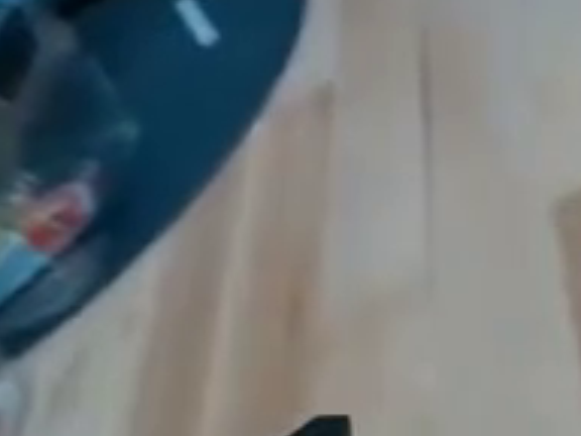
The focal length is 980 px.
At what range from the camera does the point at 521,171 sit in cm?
31.9

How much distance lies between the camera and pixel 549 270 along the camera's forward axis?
279 millimetres

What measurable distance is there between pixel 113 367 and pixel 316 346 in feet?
0.342

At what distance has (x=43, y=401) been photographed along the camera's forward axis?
0.404 meters

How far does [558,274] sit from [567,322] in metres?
0.020

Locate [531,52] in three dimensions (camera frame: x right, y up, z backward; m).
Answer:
(0.091, 0.062, -0.366)

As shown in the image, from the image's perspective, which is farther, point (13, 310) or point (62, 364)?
point (13, 310)

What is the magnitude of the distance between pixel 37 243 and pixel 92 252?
0.028m

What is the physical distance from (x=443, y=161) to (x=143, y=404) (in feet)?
0.454

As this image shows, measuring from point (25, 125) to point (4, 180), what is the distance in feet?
0.105

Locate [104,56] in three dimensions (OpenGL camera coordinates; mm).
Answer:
(-119, 104, -666)

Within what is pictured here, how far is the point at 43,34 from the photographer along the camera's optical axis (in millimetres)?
482

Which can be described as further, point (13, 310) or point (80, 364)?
point (13, 310)

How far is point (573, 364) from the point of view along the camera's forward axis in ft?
0.814

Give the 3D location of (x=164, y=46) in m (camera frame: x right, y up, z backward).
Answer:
(-0.072, 0.100, -0.604)

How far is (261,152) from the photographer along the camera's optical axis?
1.445 ft

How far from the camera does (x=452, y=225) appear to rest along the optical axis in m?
0.321

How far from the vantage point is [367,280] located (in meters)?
0.329

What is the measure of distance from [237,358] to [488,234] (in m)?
0.098

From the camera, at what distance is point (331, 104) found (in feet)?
1.421
